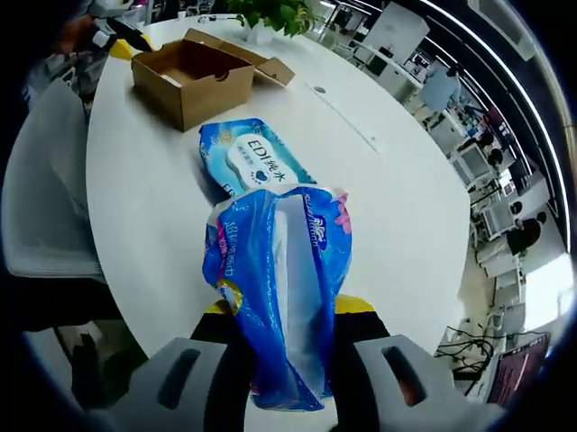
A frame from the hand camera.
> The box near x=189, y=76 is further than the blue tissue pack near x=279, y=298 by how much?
~26.0 cm.
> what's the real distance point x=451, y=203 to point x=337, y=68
~71.3 cm.
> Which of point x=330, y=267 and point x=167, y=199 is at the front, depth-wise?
Point x=330, y=267.
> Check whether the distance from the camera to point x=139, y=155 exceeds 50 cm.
No.
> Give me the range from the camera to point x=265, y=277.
~7.0 cm.
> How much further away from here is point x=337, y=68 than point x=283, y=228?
~55.6 cm.
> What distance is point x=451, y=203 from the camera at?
~47.9 cm.
